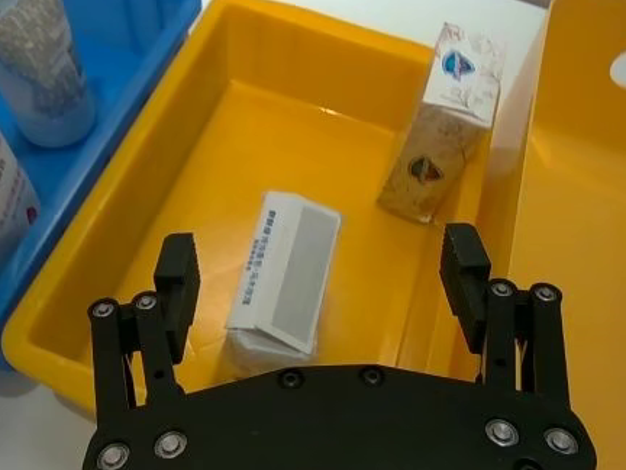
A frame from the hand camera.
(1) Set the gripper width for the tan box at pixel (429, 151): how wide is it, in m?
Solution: Approximately 0.031 m.
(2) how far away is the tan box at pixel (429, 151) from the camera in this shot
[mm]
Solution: Approximately 290 mm.
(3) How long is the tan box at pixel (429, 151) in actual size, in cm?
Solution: Approximately 11.1 cm.
